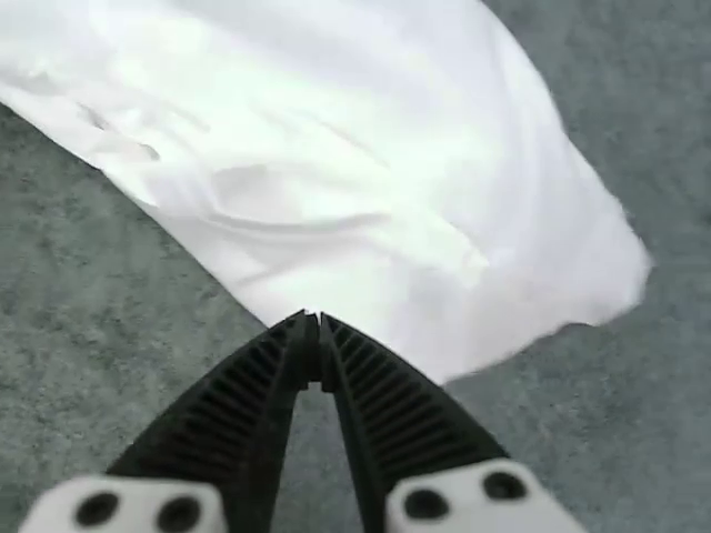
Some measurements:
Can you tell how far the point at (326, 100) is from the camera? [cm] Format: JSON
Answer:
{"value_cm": 18.6}
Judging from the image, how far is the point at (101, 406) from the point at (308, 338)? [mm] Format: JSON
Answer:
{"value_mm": 139}
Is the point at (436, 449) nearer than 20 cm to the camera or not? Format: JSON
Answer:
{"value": true}
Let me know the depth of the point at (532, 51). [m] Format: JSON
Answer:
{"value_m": 0.189}
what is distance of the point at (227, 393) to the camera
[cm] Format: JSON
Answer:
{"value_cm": 10.2}
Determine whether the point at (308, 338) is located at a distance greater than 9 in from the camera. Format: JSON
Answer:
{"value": false}
